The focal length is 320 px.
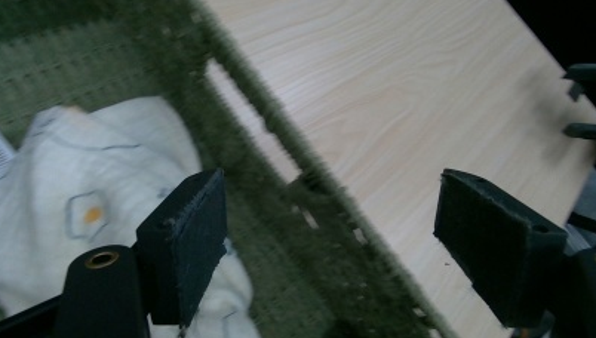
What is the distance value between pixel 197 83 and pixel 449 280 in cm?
27.5

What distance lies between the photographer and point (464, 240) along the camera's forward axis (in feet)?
0.286

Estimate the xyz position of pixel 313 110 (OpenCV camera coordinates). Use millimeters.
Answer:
(15, -56, 305)

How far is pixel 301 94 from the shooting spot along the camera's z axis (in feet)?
1.005

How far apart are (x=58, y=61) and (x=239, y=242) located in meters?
0.182

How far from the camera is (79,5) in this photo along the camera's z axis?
0.247m

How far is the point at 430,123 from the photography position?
357 mm

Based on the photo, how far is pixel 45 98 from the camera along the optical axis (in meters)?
0.219

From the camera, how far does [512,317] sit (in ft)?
0.231

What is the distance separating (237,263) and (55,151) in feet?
0.421

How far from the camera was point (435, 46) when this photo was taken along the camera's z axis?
0.410m

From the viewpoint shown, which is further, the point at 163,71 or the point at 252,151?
the point at 163,71

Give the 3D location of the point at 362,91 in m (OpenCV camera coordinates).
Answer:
(0.068, -0.082, 0.336)

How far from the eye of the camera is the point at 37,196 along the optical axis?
0.170 metres

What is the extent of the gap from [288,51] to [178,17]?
0.165 meters

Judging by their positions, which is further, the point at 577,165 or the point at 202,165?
the point at 577,165

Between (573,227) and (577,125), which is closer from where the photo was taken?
(577,125)

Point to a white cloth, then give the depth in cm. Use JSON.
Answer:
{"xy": [79, 206], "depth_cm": 17.3}
